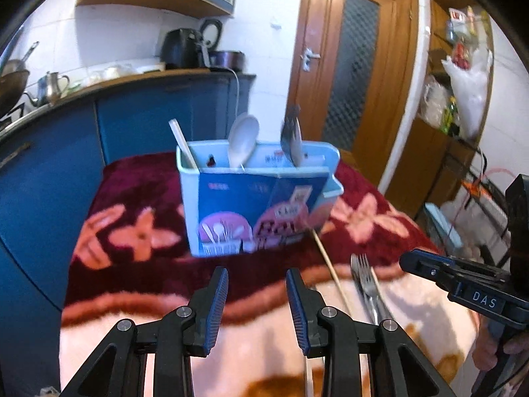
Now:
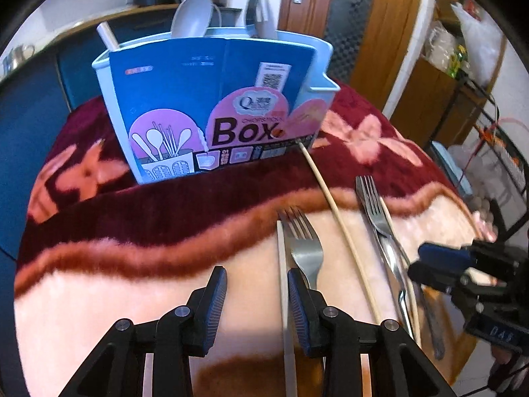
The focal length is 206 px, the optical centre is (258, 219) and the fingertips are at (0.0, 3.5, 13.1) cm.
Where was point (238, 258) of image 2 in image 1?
[274, 312]
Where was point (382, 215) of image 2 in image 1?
[371, 281]
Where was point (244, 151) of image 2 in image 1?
[275, 239]
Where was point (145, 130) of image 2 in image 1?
[213, 223]
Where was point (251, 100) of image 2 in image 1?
[285, 210]
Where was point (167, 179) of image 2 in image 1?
[217, 255]
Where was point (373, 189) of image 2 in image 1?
[366, 262]
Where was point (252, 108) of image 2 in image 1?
[285, 215]
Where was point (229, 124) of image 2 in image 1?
[269, 224]
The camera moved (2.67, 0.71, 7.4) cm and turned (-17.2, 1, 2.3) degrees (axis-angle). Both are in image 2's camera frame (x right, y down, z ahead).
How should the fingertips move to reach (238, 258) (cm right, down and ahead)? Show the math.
Same point in image 1: (274, 312)
Lens distortion: too large to triangulate
Depth ≈ 12.8 cm
Right of the camera = (x - centre x) * depth / focal length = (238 - 258) * 12.8 / 206 = -1.2 cm
Down from the camera = (y - centre y) * depth / focal length = (258 - 219) * 12.8 / 206 = 2.4 cm
Offset = (right, down, depth) - fingertips = (-1.2, 2.4, 12.8) - (0.0, 3.5, 13.1) = (-1.2, -1.1, -0.3) cm
Would closing now pinch that exact spot? maybe
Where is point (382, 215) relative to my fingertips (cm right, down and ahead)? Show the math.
Same point in image 1: (371, 281)
Lens distortion: too large to triangulate
Depth ≈ 15.4 cm
Right of the camera ≈ 10.6 cm
Down from the camera ≈ -0.4 cm
Offset = (right, down, depth) - fingertips = (10.6, -0.4, 15.4) - (0.0, 3.5, 13.1) = (10.6, -3.9, 2.3) cm
Would closing now pinch that exact spot? no
